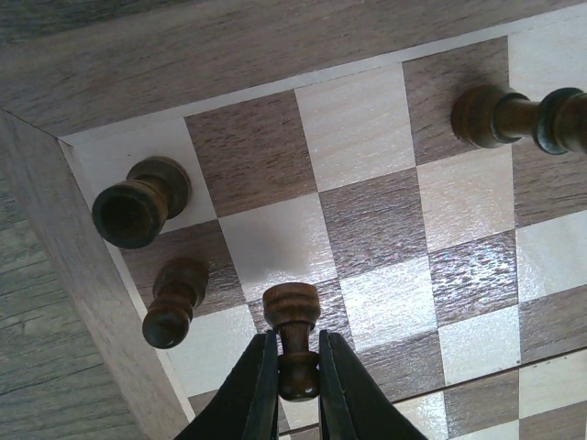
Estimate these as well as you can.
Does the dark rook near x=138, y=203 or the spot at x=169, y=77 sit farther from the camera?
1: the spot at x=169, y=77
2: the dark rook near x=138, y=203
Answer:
1
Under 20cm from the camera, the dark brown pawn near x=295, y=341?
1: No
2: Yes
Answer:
2
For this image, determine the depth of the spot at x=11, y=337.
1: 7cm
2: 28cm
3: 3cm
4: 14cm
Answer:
4
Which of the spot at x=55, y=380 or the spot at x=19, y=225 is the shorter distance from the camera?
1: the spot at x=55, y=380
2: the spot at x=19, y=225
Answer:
2
